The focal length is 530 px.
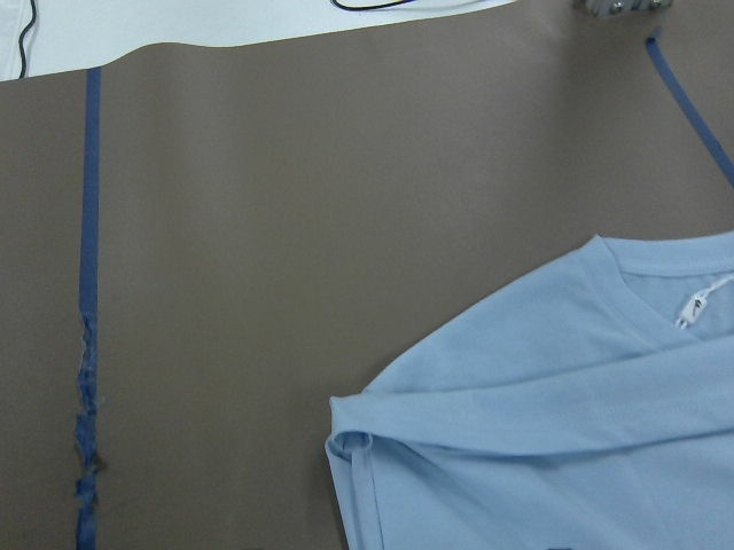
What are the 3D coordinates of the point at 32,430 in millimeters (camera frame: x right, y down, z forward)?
(-166, 76, 263)

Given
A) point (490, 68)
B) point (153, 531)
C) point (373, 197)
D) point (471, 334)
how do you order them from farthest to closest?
point (490, 68), point (373, 197), point (471, 334), point (153, 531)

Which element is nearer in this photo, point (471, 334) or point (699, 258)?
point (471, 334)

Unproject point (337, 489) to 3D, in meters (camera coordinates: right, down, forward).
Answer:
(-0.014, 0.099, 0.250)

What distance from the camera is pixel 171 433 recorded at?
0.864ft

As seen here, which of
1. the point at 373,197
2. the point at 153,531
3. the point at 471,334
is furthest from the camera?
the point at 373,197

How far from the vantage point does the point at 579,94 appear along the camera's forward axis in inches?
14.60

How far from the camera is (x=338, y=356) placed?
28.3cm

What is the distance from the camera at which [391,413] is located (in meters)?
0.265

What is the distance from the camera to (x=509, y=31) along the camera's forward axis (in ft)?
1.312

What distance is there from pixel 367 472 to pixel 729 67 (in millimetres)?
383

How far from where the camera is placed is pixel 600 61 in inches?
15.20

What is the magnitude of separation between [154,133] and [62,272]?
0.109m

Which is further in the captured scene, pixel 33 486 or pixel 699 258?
pixel 699 258

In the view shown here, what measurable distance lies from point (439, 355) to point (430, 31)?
0.838ft

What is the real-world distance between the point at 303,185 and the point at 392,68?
0.119m

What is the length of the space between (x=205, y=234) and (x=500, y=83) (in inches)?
8.97

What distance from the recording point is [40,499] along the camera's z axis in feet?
0.816

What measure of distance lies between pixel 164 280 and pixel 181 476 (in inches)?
4.26

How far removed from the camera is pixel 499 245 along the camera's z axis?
315 millimetres

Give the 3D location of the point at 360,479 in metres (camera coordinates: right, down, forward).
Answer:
(-0.003, 0.095, 0.252)

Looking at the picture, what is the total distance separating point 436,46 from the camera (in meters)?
0.393
